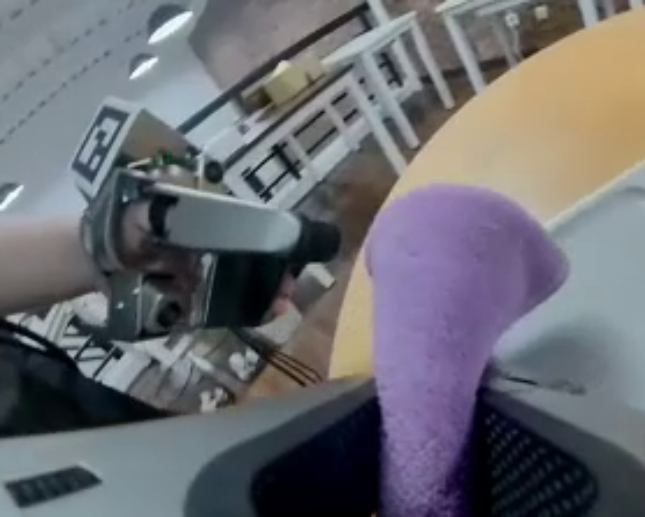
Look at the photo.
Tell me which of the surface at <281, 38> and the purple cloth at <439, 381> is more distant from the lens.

That would be the surface at <281, 38>.

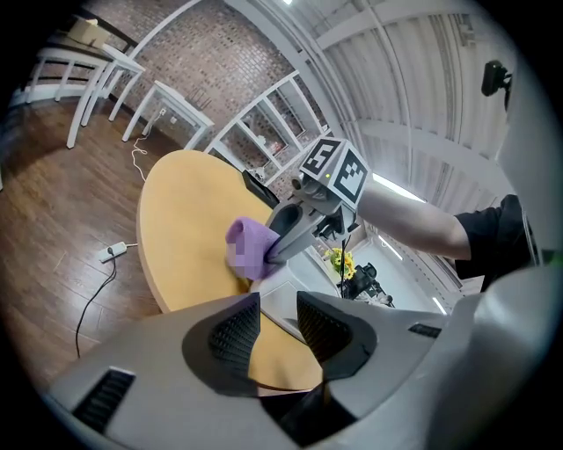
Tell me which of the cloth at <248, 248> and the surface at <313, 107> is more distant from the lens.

That would be the surface at <313, 107>.

